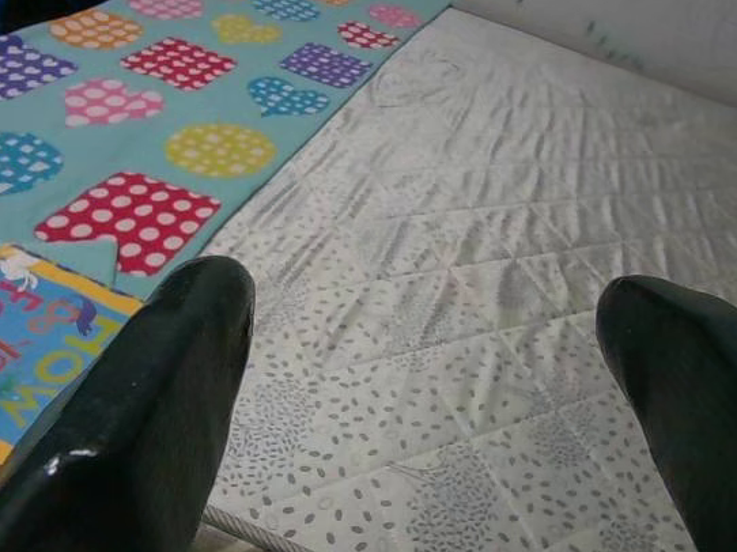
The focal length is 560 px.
Give the 3D distance separating the point at (x=584, y=341) and the point at (x=192, y=110).
=> 58.4 cm
Give the 3D distance separating the point at (x=381, y=496) and the point at (x=448, y=226).
=> 35.8 cm
Give the 3D distance separating the point at (x=182, y=344) and the point at (x=386, y=303).
=> 50.0 cm
